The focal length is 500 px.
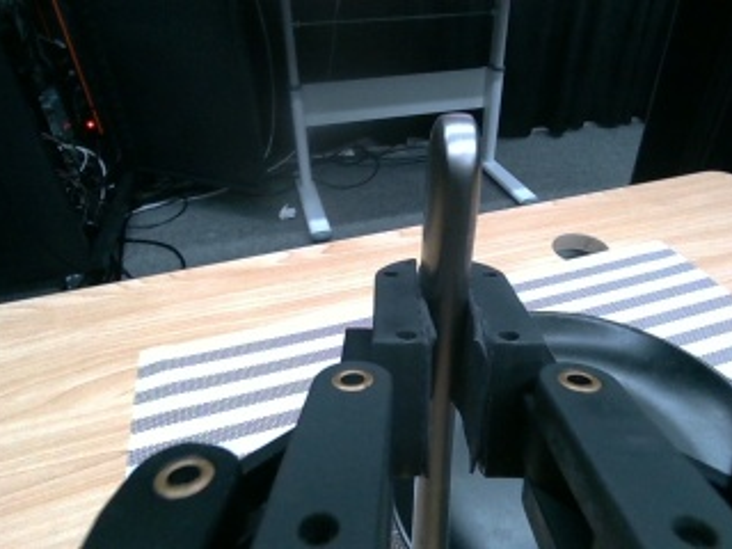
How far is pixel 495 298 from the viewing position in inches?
3.62

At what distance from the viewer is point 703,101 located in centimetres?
124.5

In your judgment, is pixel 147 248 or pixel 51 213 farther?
pixel 147 248

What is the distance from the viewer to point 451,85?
179.4cm

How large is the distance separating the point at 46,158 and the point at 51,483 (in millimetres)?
1162

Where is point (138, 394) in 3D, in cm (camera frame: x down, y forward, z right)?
(7.8, 32.8, -14.8)

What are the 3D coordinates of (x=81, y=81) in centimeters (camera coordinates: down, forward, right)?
(-60.6, 158.1, -89.0)

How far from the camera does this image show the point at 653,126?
130.8 cm

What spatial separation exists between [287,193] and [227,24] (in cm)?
64.1

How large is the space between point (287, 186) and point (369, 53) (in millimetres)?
571

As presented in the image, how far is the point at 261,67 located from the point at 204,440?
1651 millimetres

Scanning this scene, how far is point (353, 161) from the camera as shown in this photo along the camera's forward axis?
2.057 m

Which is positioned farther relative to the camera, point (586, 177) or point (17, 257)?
point (586, 177)

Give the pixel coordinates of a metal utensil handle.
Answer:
[447, 193]

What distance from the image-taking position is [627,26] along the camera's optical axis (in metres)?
2.066

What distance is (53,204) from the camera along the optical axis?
49.51 inches

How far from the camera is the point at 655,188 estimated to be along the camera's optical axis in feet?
1.704

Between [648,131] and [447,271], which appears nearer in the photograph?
[447,271]
